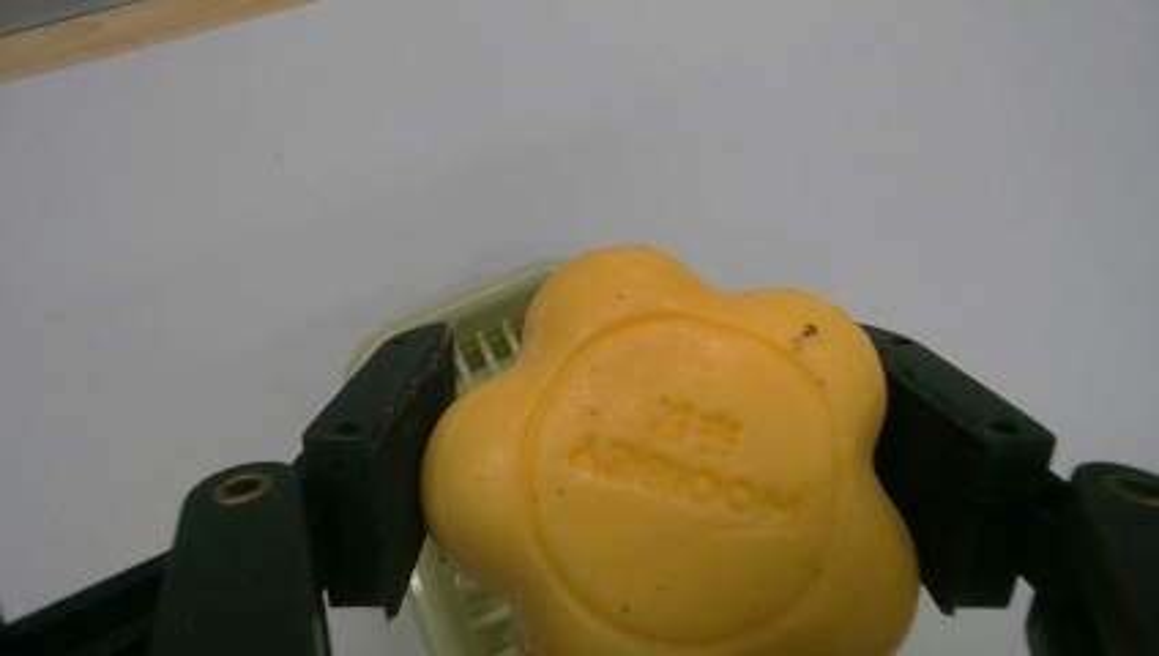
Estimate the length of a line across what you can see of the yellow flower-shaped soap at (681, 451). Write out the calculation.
Actual span ≈ 5.6 cm
Endpoints: (427, 451), (873, 451)
Span in the image = 873 − 427 = 446 px
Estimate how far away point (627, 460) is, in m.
0.067
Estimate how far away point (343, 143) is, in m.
0.249
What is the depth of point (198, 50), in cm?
27.4
